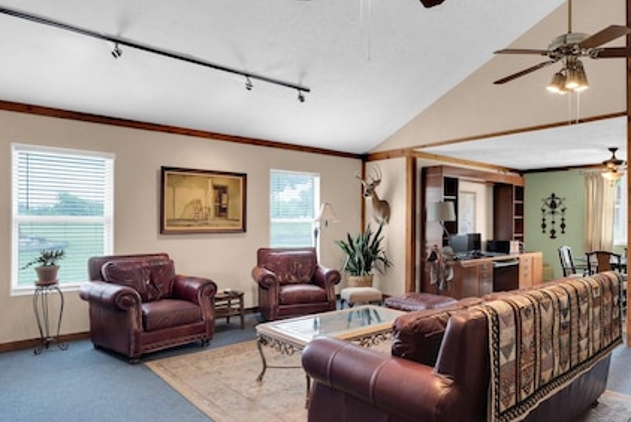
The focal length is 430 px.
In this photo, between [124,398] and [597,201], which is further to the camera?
[597,201]

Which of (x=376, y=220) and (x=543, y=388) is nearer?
(x=543, y=388)

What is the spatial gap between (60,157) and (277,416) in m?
3.64

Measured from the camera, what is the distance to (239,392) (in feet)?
10.5

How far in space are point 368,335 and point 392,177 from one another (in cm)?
397

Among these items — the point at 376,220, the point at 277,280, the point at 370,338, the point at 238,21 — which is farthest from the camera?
the point at 376,220

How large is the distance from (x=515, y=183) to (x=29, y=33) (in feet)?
24.8

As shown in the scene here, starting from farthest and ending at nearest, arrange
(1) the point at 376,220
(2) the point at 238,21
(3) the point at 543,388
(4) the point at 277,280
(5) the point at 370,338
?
(1) the point at 376,220
(4) the point at 277,280
(2) the point at 238,21
(5) the point at 370,338
(3) the point at 543,388

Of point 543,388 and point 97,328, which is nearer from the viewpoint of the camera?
point 543,388

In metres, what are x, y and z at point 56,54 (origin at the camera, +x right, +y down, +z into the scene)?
(-2.13, -1.29, 3.92)

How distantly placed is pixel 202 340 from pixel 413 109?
154 inches

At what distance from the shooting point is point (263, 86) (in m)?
4.91

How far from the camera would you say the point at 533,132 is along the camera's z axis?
484 centimetres

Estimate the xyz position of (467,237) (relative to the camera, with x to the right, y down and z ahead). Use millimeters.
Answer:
(2592, 447, 7114)

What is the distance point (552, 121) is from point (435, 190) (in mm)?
2229

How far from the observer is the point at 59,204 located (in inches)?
190

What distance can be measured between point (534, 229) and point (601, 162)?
1884 millimetres

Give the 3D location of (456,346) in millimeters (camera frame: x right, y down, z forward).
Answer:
(536, 511, 1573)

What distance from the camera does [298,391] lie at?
316 centimetres

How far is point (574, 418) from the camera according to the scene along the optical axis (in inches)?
98.2

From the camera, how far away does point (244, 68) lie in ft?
14.9

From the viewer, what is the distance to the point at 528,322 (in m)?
1.81

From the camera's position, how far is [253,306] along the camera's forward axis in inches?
236
